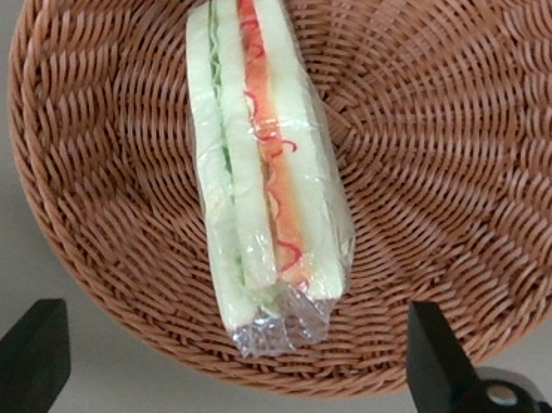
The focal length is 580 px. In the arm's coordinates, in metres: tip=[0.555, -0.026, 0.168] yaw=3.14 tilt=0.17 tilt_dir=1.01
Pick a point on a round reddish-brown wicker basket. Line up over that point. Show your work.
Round reddish-brown wicker basket: pixel (457, 6)
Going straight down, the gripper lands at: (265, 217)
Error right in the image ≈ 0.084 m
Error up in the image ≈ 0.067 m
Image right, in the arm's axes = (cos(yaw), sin(yaw)) = (cos(3.14), sin(3.14)) = (-1.000, 0.002)
Image up, in the arm's axes = (-sin(yaw), cos(yaw)) = (-0.002, -1.000)
Move = error right × image right + error up × image up = 0.084 × (-1.000, 0.002) + 0.067 × (-0.002, -1.000) = (-0.084, -0.067) m
Target = tip + move = (0.555, -0.026) + (-0.084, -0.067) = (0.471, -0.093) m
Distance to move = √((-0.084)² + (-0.067)²) = 0.107 m
Lined up to begin with (within 0.02 m)? 0.107 ≥ 0.02, so no
